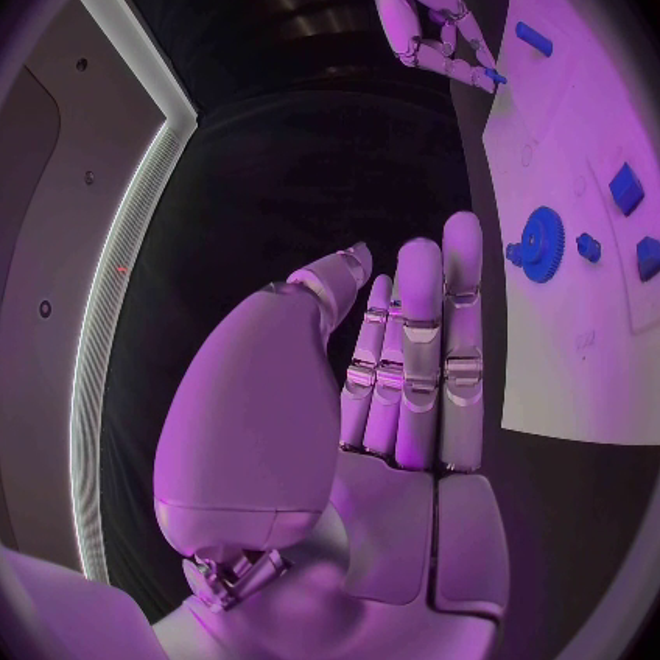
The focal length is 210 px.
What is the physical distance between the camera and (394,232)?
2.328ft

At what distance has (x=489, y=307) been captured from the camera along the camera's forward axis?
0.970 feet

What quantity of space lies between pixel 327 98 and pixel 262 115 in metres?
0.374

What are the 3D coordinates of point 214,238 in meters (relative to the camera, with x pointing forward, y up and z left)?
(0.827, 0.329, 0.518)

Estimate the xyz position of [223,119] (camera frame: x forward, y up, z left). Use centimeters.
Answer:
(98.4, 108.6, 66.8)

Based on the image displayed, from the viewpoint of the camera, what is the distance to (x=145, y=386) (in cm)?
78.2

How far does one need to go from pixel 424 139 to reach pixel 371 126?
24.0 centimetres

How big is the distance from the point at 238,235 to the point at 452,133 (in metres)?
1.025

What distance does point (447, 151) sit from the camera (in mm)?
699

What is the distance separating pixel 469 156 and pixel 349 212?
454 millimetres

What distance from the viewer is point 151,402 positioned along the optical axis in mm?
766

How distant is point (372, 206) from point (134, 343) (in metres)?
1.273

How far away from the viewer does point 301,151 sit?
823mm

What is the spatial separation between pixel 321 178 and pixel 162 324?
35.35 inches

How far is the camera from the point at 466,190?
0.665 m

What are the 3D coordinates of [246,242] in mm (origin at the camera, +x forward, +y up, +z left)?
(796, 290, 340)

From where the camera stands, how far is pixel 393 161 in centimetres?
74.3

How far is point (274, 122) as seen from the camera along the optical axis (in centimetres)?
88.7
